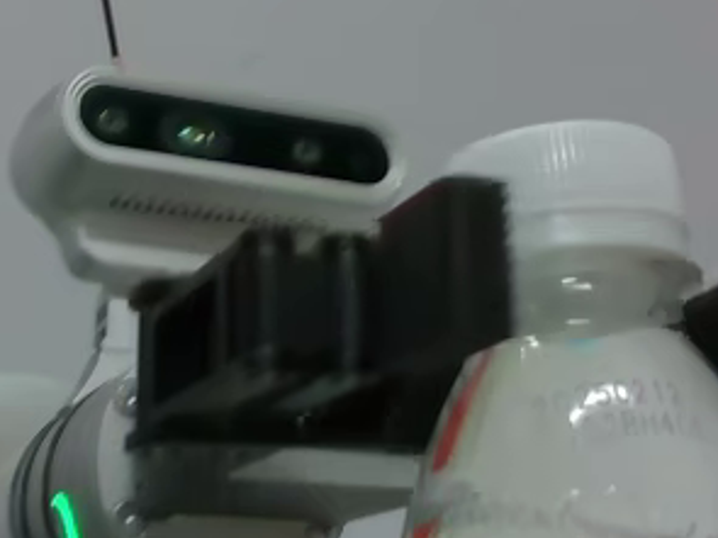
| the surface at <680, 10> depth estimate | 0.808 m |
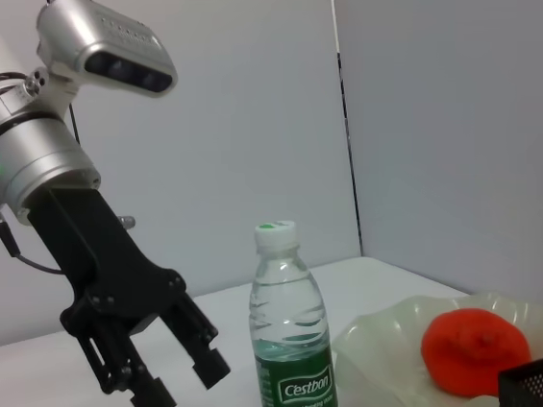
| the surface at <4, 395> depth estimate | 0.637 m |
